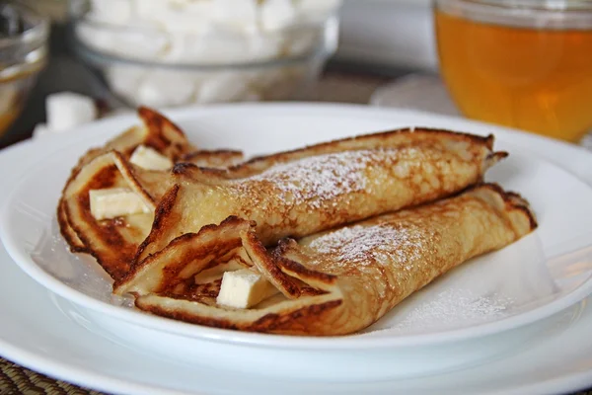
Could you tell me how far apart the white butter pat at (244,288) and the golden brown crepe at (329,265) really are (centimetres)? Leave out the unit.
3.8
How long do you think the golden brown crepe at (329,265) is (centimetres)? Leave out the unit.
14.8
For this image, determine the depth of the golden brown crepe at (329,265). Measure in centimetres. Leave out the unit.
41.4
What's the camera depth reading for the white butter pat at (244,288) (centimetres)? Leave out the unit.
38.9
